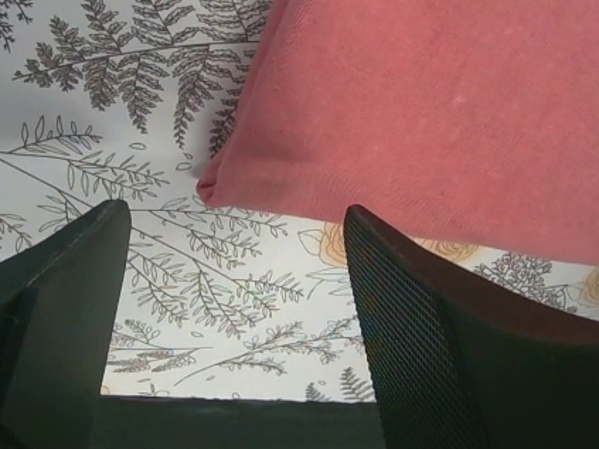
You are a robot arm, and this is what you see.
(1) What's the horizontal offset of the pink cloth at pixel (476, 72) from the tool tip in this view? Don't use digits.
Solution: Seven centimetres right
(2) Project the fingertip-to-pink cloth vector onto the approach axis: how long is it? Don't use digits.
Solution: Four centimetres
